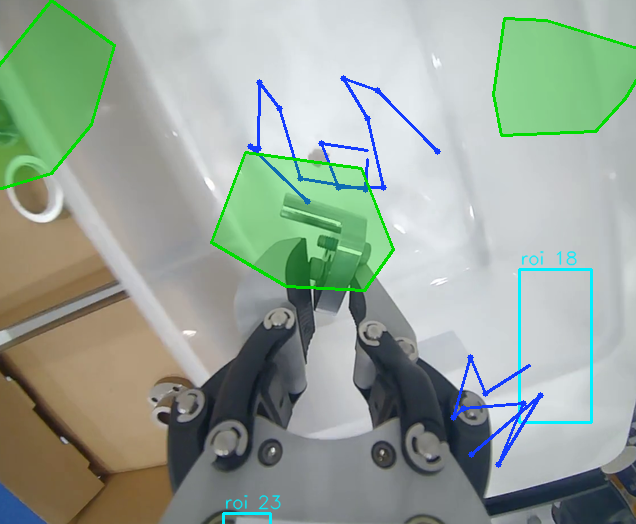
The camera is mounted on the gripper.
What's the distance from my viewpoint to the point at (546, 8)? 14.8 cm.
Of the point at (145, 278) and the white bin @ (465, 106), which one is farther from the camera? The white bin @ (465, 106).
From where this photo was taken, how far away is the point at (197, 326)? 13.5 cm.
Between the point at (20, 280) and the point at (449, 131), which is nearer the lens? The point at (449, 131).
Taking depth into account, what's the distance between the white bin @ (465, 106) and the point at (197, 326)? 20.5 cm.
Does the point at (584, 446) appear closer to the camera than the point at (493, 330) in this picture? Nope.
